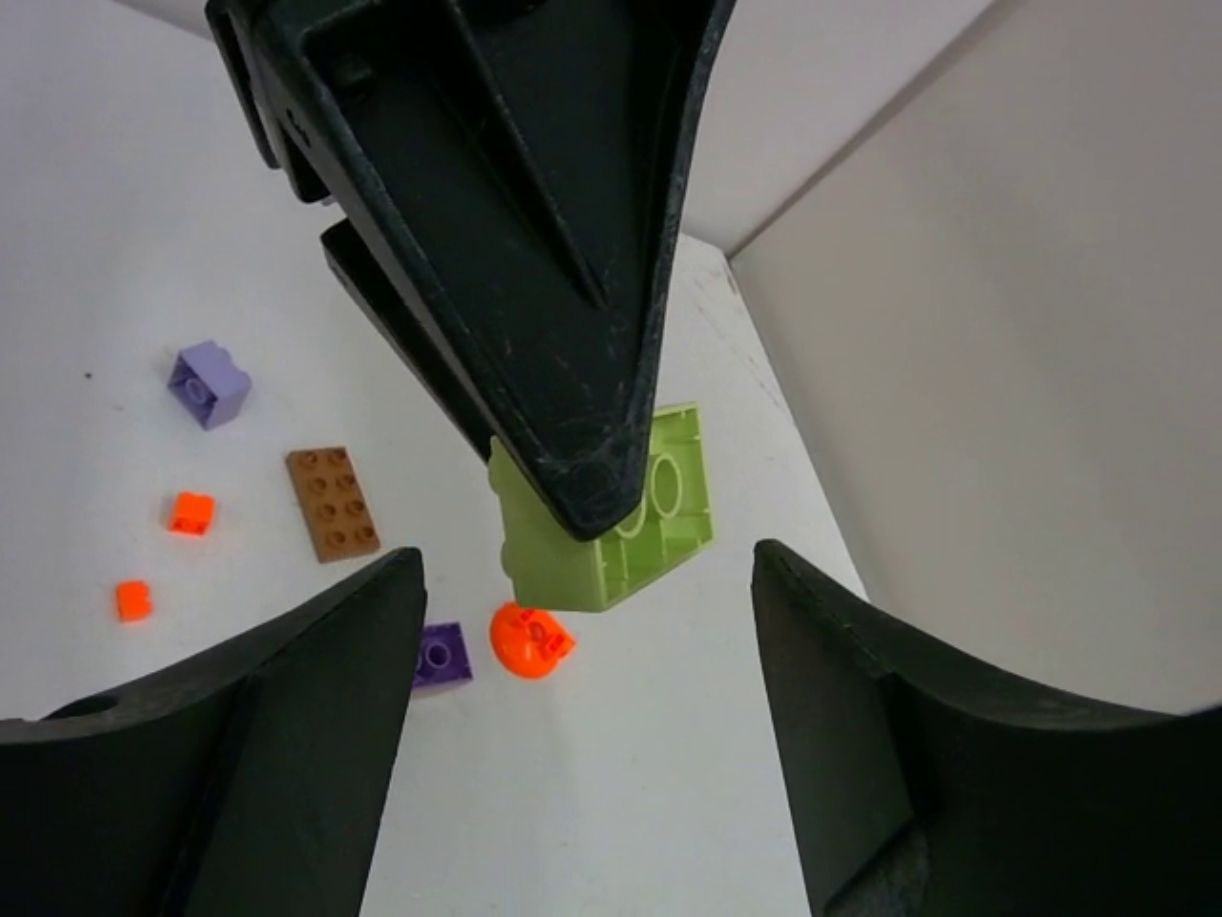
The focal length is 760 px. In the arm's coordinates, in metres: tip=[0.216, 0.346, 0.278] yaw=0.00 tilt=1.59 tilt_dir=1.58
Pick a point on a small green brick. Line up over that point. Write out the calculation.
Small green brick: at (562, 574)
Going straight down, the gripper lands at: (588, 561)
Gap right in the picture ≈ -0.013 m
Gap up in the picture ≈ -0.014 m
Picture right, in the arm's axes = (cos(yaw), sin(yaw)) = (cos(0.00), sin(0.00)) = (1.000, 0.000)
Picture up, in the arm's axes = (-sin(yaw), cos(yaw)) = (0.000, 1.000)
Move = gap right × picture right + gap up × picture up = -0.013 × (1.000, 0.000) + (-0.014) × (0.000, 1.000) = (-0.013, -0.014) m
Goal = tip + move = (0.216, 0.346) + (-0.013, -0.014) = (0.203, 0.332) m
Distance to move = √((-0.013)² + (-0.014)²) = 0.019 m
Lined up to begin with (within 0.02 m)? 0.019 < 0.02, so yes
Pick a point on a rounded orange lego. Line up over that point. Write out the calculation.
Rounded orange lego: at (527, 639)
Going straight down, the gripper lands at: (588, 561)
Gap right in the picture ≈ 0.122 m (measured in the arm's xy plane; from this camera angle, the point appears left of the landing spot)
Gap up in the picture ≈ 0.124 m (measured in the arm's xy plane; from this camera angle, the point appears below the landing spot)
Picture right, in the arm's axes = (cos(yaw), sin(yaw)) = (cos(0.00), sin(0.00)) = (1.000, 0.000)
Picture up, in the arm's axes = (-sin(yaw), cos(yaw)) = (0.000, 1.000)
Move = gap right × picture right + gap up × picture up = 0.122 × (1.000, 0.000) + 0.124 × (0.000, 1.000) = (0.122, 0.124) m
Goal = tip + move = (0.216, 0.346) + (0.122, 0.124) = (0.338, 0.470) m
Distance to move = √(0.122² + 0.124²) = 0.174 m
Lined up to begin with (within 0.02 m)? 0.174 ≥ 0.02, so no
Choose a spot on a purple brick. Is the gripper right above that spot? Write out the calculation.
Purple brick: at (210, 386)
Going straight down, the gripper lands at: (588, 561)
Gap right in the picture ≈ -0.079 m
Gap up in the picture ≈ 0.188 m
Picture right, in the arm's axes = (cos(yaw), sin(yaw)) = (cos(0.00), sin(0.00)) = (1.000, 0.000)
Picture up, in the arm's axes = (-sin(yaw), cos(yaw)) = (0.000, 1.000)
Move = gap right × picture right + gap up × picture up = -0.079 × (1.000, 0.000) + 0.188 × (0.000, 1.000) = (-0.079, 0.188) m
Goal = tip + move = (0.216, 0.346) + (-0.079, 0.188) = (0.137, 0.534) m
Distance to move = √((-0.079)² + 0.188²) = 0.204 m
Lined up (within 0.02 m)? 0.204 ≥ 0.02, so no
